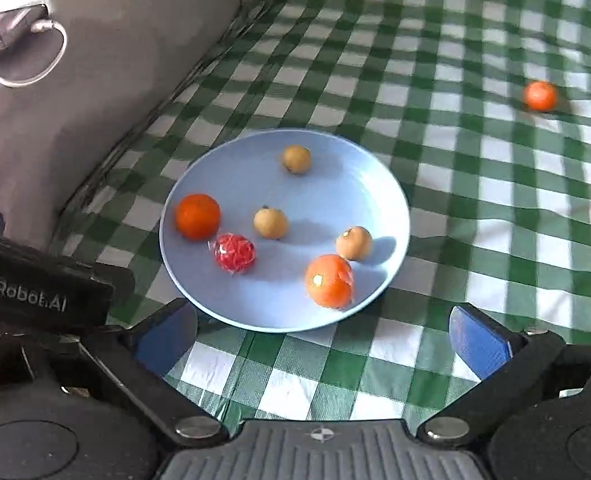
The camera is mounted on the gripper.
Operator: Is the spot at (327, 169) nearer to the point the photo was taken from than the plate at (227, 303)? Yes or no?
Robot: no
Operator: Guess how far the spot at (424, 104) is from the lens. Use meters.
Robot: 0.423
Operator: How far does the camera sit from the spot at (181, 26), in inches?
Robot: 16.4
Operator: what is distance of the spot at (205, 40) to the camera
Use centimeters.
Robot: 46.7
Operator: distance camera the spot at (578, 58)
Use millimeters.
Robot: 446
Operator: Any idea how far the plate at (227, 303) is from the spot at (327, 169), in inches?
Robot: 5.8
